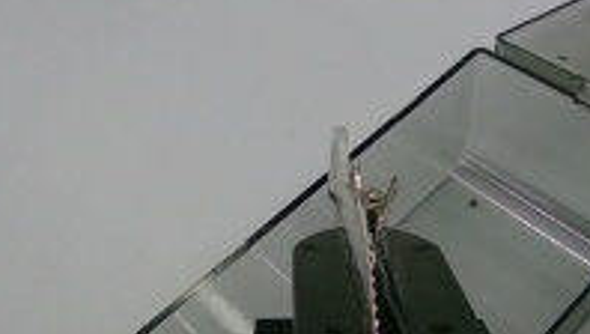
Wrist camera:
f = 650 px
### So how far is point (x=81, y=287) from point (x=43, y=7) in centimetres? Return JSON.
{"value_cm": 16.2}

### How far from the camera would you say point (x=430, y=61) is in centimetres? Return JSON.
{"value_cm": 24.8}

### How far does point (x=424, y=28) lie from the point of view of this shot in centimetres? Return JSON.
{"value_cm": 26.0}

